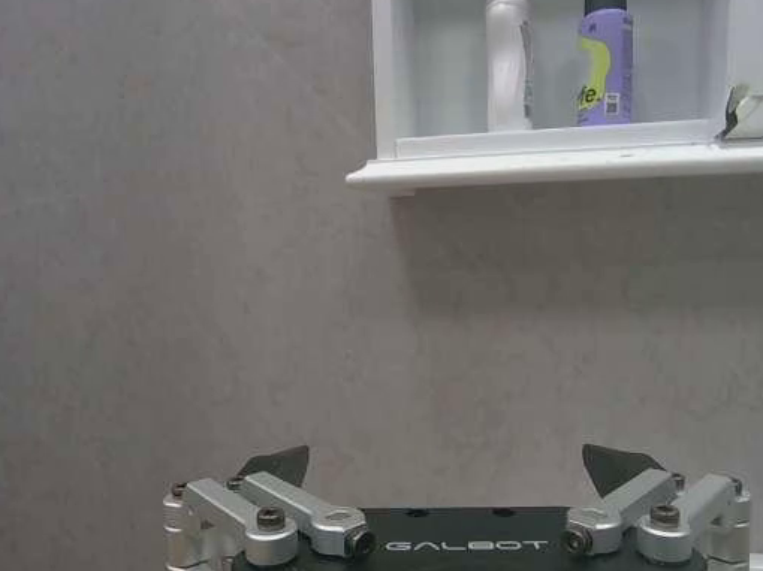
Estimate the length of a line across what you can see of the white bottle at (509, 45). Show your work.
Actual span ~ 3.6 cm
Opposite edges: (488, 46), (530, 45)
Apparent span = sqrt((530 - 488)**2 + (46 - 45)**2) = 42 px
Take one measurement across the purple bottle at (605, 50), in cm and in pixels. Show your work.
Actual span ~ 3.7 cm
Opposite edges: (585, 50), (632, 50)
Apparent span = 632 - 585 = 47 px
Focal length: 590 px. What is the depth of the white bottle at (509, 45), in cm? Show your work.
Depth = focal length * actual span / apparent span = 590 * 3.6 / 42 = 50.6 cm
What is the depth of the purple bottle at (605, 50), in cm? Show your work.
Depth = focal length * actual span / apparent span = 590 * 3.7 / 47 = 46.4 cm
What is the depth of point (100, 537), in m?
0.759
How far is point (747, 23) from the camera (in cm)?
42.1
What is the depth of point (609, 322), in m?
0.573
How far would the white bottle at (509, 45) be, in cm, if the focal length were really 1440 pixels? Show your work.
Depth = focal length * actual span / apparent span = 1440 * 3.6 / 42 = 123.4 cm
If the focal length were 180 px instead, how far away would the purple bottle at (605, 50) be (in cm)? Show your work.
Depth = focal length * actual span / apparent span = 180 * 3.7 / 47 = 14.2 cm
